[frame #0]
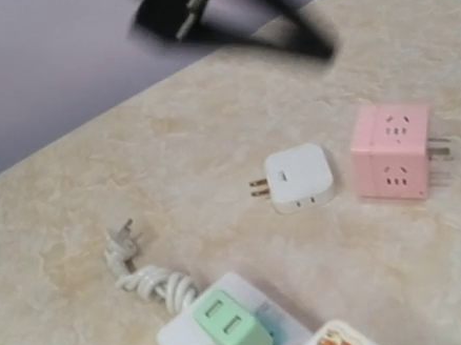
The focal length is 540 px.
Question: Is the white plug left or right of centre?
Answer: right

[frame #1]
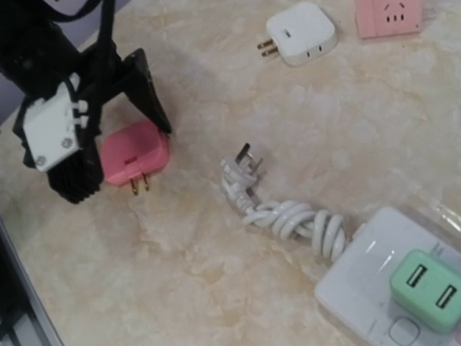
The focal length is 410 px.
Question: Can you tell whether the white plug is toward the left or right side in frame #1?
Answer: right

